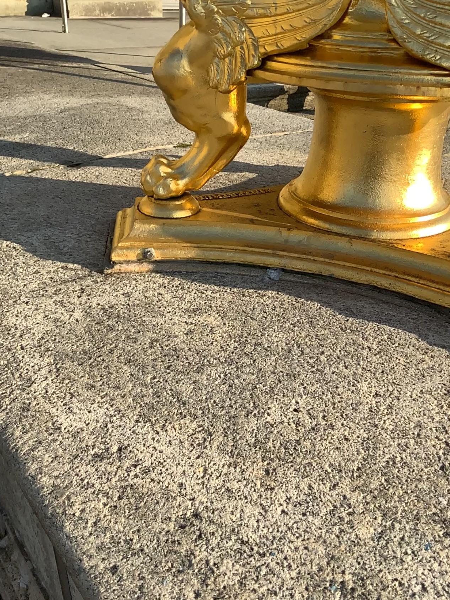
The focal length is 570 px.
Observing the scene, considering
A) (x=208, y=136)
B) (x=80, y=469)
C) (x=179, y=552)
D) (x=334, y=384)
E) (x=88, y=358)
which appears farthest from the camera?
(x=208, y=136)

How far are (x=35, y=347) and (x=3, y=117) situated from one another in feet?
4.59

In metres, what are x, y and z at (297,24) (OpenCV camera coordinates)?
(0.10, -0.36, 0.75)

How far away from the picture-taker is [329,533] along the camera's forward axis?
19.8 inches

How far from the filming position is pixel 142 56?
11.1 ft

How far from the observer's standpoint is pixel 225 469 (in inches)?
22.3

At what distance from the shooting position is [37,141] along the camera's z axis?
164cm

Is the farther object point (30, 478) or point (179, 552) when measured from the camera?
point (30, 478)

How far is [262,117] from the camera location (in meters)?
2.11

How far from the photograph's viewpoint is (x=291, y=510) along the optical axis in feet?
1.72

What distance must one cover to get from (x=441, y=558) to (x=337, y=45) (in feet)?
2.03

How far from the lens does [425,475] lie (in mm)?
565

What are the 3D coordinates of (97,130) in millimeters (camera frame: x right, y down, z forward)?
(-392, -519, 1754)

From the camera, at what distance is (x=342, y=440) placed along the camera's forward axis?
60cm

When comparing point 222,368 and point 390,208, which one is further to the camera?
point 390,208

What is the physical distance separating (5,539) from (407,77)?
64.5 inches

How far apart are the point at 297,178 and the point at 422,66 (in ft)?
1.10

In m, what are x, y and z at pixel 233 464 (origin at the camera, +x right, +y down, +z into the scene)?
(0.01, 0.17, 0.57)

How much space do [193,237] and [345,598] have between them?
2.04 ft

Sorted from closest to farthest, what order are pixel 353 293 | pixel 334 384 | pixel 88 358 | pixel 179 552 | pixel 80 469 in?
pixel 179 552 → pixel 80 469 → pixel 334 384 → pixel 88 358 → pixel 353 293

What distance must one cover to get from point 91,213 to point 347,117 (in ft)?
1.80

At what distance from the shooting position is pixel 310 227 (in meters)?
0.94

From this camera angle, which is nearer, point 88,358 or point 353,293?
point 88,358
